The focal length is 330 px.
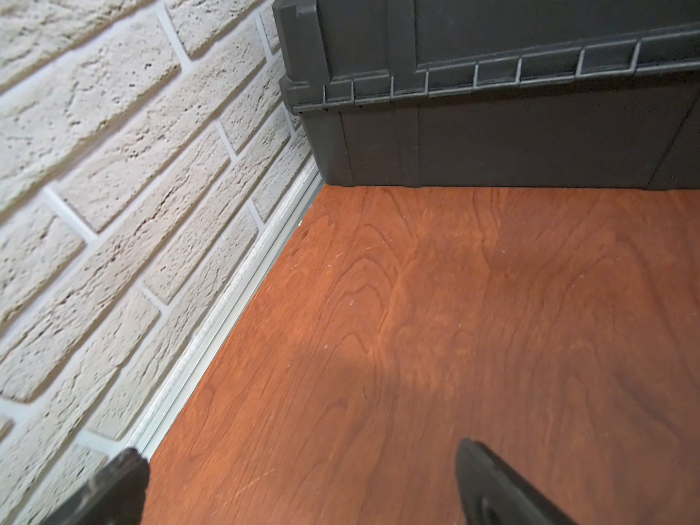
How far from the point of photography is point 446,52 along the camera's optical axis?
0.816ft

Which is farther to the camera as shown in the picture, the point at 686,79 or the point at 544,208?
the point at 544,208

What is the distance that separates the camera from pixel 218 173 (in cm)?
33.3

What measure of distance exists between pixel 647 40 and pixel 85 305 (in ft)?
1.335

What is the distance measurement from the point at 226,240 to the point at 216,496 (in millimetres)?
236

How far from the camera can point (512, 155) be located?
0.301 m

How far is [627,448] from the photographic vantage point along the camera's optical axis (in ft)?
0.645

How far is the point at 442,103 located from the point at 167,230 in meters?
0.260

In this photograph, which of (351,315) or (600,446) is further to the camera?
(351,315)

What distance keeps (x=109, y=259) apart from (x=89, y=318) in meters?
0.047

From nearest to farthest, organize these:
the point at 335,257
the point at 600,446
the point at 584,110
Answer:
the point at 600,446 → the point at 584,110 → the point at 335,257

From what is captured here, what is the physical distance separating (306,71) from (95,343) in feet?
0.917

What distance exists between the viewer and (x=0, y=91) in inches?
6.59

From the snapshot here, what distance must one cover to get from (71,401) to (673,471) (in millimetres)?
388

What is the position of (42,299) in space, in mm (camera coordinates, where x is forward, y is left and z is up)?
(202, 218, -24)

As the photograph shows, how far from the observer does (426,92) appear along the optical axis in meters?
0.262

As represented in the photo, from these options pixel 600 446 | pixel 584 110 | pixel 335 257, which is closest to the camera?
pixel 600 446

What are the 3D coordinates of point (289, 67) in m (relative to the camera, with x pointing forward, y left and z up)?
(0.290, 0.056, 0.163)

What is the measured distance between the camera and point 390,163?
340mm

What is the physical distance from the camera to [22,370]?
0.197 metres

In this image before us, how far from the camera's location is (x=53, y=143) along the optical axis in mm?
195

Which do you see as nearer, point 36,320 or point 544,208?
point 36,320

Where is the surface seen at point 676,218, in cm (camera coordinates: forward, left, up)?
(27.9, -24.0, 3.1)
